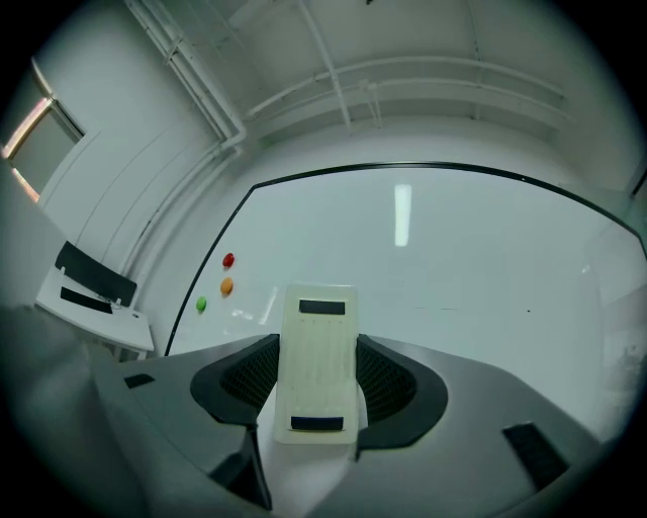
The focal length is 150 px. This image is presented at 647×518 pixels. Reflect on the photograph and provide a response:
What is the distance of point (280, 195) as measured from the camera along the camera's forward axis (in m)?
0.32

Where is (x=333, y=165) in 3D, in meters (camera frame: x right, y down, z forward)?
(0.078, -0.675, 0.985)

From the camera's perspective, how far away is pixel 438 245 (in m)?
0.15

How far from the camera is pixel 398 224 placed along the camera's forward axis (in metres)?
0.18

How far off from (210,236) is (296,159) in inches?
41.62

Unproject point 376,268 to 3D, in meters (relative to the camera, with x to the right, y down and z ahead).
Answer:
(0.060, 0.010, 0.164)

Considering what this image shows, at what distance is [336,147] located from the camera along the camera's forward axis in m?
1.14

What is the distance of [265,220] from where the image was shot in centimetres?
29.8

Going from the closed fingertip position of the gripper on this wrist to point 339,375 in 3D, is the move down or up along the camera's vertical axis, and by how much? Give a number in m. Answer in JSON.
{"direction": "down", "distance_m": 0.019}

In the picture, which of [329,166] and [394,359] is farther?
[329,166]

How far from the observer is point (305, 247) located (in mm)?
218

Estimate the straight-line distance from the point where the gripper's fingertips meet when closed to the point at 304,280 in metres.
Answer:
0.09

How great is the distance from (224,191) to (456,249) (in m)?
2.10

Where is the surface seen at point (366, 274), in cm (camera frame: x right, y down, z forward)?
(4.9, 1.6, 16.5)

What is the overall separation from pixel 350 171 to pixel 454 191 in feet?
0.61

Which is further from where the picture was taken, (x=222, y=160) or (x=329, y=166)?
(x=222, y=160)

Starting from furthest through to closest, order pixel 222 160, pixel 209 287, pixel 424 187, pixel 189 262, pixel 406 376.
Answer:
pixel 222 160, pixel 189 262, pixel 209 287, pixel 424 187, pixel 406 376

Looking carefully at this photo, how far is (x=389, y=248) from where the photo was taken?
0.17 metres

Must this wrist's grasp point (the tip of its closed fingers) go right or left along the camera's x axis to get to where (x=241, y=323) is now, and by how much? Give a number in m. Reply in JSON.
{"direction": "left", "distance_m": 0.111}

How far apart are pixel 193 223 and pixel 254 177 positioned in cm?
80.9

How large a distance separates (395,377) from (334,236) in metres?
0.18

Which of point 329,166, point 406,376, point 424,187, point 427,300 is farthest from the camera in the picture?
point 329,166

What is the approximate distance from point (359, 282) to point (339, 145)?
1.42 m

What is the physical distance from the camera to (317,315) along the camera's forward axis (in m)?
0.10

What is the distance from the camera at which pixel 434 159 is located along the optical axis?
2.297 feet

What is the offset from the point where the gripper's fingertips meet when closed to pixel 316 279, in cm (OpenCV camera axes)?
(0.0, -2.9, 8.0)
